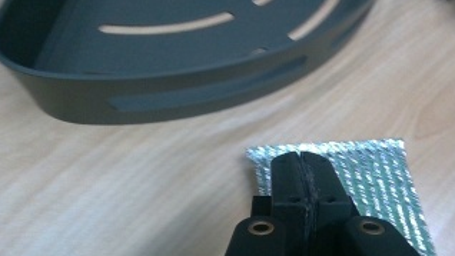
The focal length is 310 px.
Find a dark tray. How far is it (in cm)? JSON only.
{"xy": [116, 59], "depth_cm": 19.0}
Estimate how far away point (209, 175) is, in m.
0.171
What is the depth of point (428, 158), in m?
0.198
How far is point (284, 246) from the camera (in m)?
0.068
